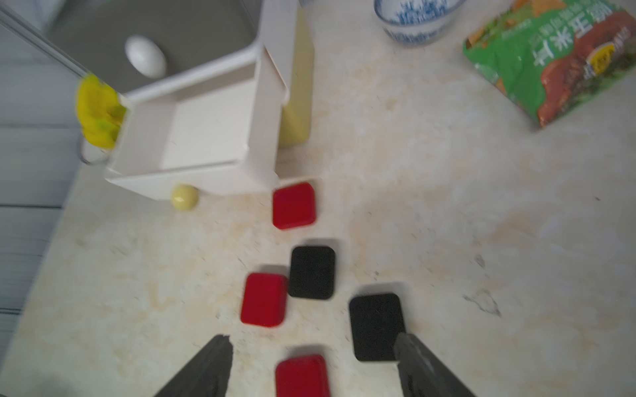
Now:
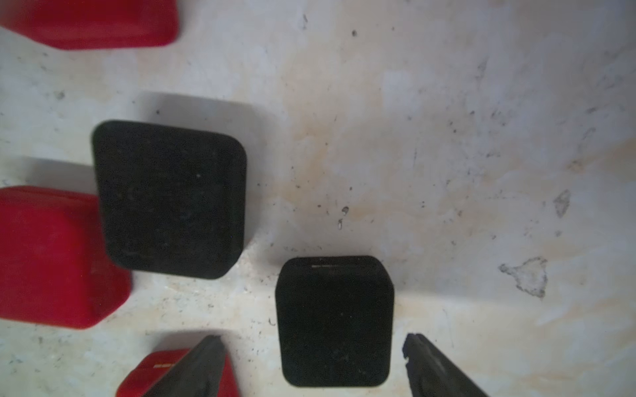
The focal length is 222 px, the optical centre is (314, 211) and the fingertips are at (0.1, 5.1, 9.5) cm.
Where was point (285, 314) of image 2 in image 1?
[353, 323]
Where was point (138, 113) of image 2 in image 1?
[300, 245]
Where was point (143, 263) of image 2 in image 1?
[299, 293]
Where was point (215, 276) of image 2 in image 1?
[325, 296]
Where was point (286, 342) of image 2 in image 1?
[354, 337]
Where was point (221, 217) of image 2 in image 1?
[328, 271]
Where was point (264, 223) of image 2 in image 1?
[342, 282]
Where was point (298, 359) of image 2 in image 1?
[360, 344]
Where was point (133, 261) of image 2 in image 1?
[296, 292]
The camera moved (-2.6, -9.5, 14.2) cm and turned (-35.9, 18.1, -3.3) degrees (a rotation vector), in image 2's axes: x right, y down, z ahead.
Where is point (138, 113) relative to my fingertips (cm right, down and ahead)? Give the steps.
Same point in image 1: (300, 245)
Lens distortion: small
Without the rotation = (300, 245) rotated by (35.9, -18.1, 3.3) degrees = (219, 89)
Parallax in x = 219 - 138 = 81 px
Pixels from centre = 219 - 314 = -95 px
Depth = (focal length * move right - pixels from centre * move ahead) / parallax = (222 * (-2.6) - (-95) * 14.2) / 81 = (-577.2 - (-1349)) / 81 = 771.8 / 81 = 9.5 cm
Right of the camera ≈ -7.6 cm
Down from the camera ≈ -3.9 cm
From the fingertips = (right, down, depth) - fingertips = (-7.6, -3.9, 9.5) - (0.1, 5.1, 9.5) = (-7.7, -9.0, 0.0) cm
Between the fingers? no
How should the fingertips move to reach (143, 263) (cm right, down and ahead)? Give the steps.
Same point in image 1: (299, 293)
Lens distortion: small, but non-square pixels can throw off triangulation
Depth ≈ 9.4 cm
Right of the camera = (x - centre x) * depth / focal length = (143 - 314) * 9.4 / 222 = -7.2 cm
Down from the camera = (y - centre y) * depth / focal length = (263 - 211) * 9.4 / 222 = 2.2 cm
From the fingertips = (right, down, depth) - fingertips = (-7.2, 2.2, 9.4) - (0.1, 5.1, 9.5) = (-7.3, -2.9, -0.1) cm
Between the fingers? no
